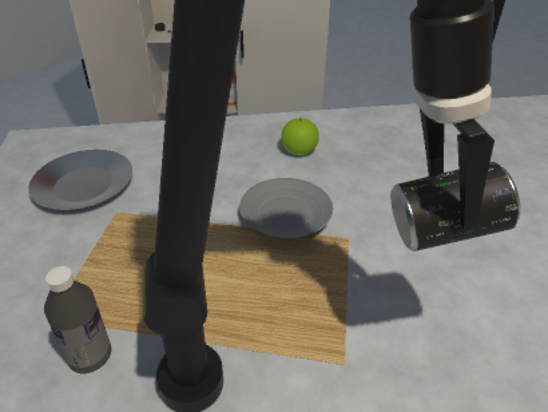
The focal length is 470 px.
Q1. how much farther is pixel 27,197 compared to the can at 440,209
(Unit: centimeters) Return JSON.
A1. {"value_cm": 45.3}

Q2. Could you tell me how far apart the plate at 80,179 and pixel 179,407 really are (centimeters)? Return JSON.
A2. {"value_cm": 56.9}

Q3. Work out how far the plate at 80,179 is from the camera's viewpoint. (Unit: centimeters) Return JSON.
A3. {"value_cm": 97.6}

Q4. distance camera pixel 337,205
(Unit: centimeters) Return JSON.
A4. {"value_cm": 92.7}

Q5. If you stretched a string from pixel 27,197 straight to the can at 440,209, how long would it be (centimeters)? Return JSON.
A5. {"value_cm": 80.9}

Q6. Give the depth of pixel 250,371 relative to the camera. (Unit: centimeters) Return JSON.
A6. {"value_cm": 65.6}

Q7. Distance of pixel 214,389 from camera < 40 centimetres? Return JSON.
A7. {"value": false}

